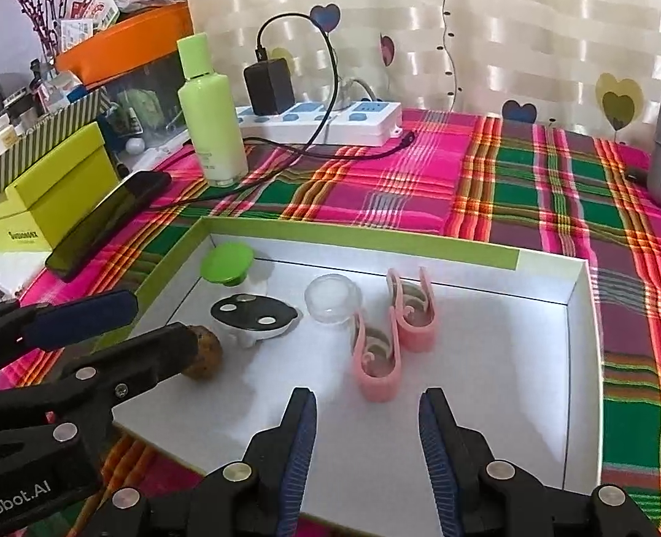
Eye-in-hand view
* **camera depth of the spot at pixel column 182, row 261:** 0.236 meters.
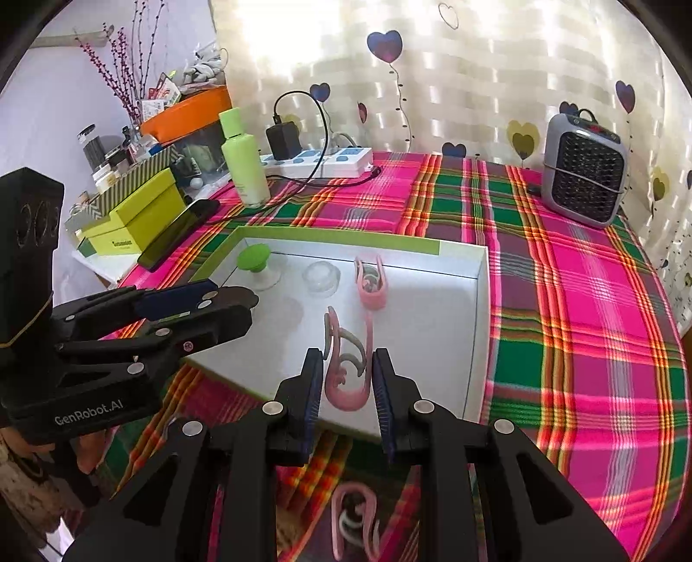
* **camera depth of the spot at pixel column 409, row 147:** 0.442 meters.
